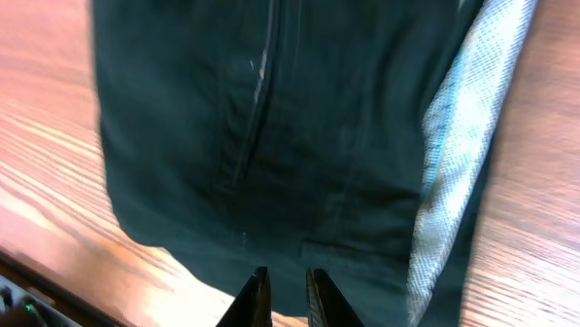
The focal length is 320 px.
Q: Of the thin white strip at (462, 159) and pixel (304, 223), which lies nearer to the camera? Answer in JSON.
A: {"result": "thin white strip at (462, 159)"}
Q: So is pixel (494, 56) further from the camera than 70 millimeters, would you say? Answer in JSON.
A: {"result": true}
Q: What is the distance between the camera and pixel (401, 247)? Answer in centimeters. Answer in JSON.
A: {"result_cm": 19.8}
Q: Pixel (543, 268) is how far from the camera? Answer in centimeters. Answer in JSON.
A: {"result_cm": 17.7}
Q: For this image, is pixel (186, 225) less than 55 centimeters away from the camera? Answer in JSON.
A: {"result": true}
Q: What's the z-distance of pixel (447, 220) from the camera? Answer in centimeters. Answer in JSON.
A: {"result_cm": 18.2}
